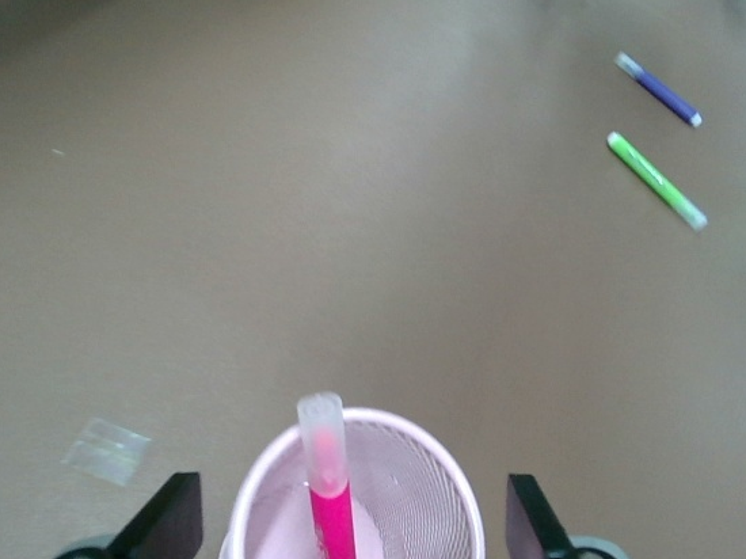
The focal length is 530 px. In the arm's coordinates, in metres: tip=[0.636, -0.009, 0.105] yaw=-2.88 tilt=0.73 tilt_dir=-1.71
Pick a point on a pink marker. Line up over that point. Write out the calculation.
Pink marker: at (330, 498)
Spot straight below the gripper: (325, 510)
Offset right in the picture ≈ 0.000 m
Offset up in the picture ≈ 0.003 m
Picture right, in the arm's axes = (cos(yaw), sin(yaw)) = (cos(-2.88), sin(-2.88)) = (-0.966, -0.259)
Picture up, in the arm's axes = (-sin(yaw), cos(yaw)) = (0.259, -0.966)
Move = offset right × picture right + offset up × picture up = 0.000 × (-0.966, -0.259) + 0.003 × (0.259, -0.966) = (0.001, -0.003) m
Goal = tip + move = (0.636, -0.009) + (0.001, -0.003) = (0.637, -0.012) m
Distance to move = √(0.001² + (-0.003)²) = 0.003 m
Lined up to begin with (within 0.02 m)? 0.003 < 0.02, so yes
